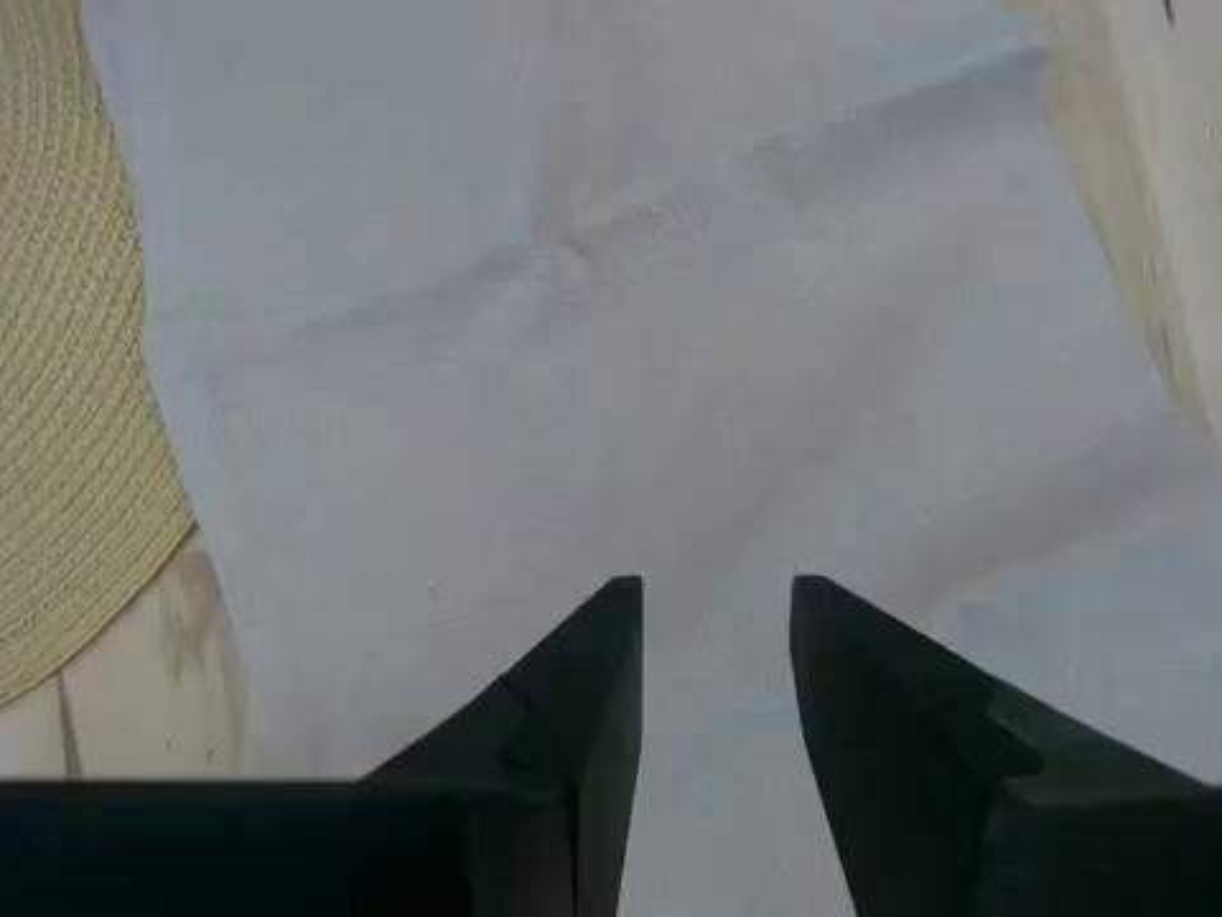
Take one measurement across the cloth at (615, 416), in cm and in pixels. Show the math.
Physical span ≈ 23.0 cm
Endpoints: (202, 527), (1110, 284)
Span in pixels = √((1110 - 202)² + (527 - 284)²) = 940 px
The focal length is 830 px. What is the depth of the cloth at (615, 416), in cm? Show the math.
Distance = focal length · physical span / span in pixels = 830 · 23.0 / 940 = 20.3 cm
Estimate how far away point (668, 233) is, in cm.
20.4
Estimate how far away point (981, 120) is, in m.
0.197
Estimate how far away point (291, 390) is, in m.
0.213
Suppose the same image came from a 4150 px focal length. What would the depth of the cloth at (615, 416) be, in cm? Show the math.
Distance = focal length · physical span / span in pixels = 4150 · 23.0 / 940 = 101.5 cm
